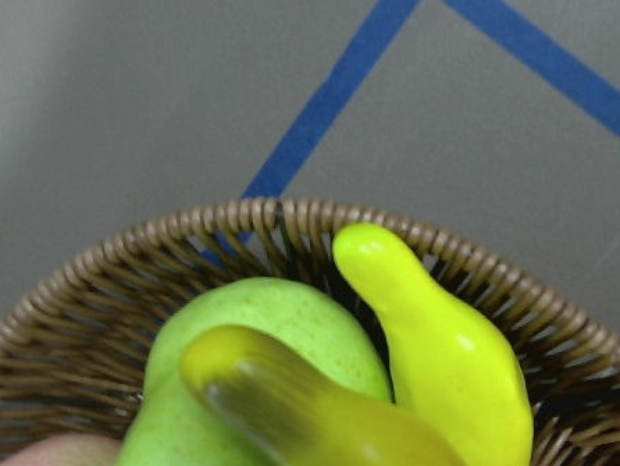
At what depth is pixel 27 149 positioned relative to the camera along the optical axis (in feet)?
0.716

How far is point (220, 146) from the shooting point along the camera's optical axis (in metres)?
0.206

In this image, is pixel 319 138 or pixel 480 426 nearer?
pixel 480 426

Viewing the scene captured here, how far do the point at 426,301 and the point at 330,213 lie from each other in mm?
32

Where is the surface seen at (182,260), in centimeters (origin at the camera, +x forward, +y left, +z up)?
(18.2, 3.5, -0.8)

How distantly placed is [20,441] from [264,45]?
145 mm

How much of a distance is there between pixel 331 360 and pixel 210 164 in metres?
0.083

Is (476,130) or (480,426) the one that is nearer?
(480,426)

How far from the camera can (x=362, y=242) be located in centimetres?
15.1

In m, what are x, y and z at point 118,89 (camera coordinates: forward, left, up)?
(0.209, 0.061, 0.046)

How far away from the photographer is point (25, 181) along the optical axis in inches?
8.69

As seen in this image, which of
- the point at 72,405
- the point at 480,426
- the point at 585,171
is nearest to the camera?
the point at 480,426

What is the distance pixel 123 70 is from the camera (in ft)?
0.680

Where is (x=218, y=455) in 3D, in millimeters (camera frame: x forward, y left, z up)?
(129, 18, -44)

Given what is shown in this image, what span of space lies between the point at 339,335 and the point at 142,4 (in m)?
0.120

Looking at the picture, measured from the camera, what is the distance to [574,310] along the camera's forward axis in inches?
6.04

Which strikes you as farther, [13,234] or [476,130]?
[13,234]

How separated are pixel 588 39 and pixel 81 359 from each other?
7.06 inches

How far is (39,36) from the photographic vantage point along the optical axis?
0.689 feet

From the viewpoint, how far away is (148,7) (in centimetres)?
20.2

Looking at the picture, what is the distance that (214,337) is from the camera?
4.69 inches

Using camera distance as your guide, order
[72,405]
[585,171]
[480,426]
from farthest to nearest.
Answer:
1. [72,405]
2. [585,171]
3. [480,426]

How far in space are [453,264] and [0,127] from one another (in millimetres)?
156
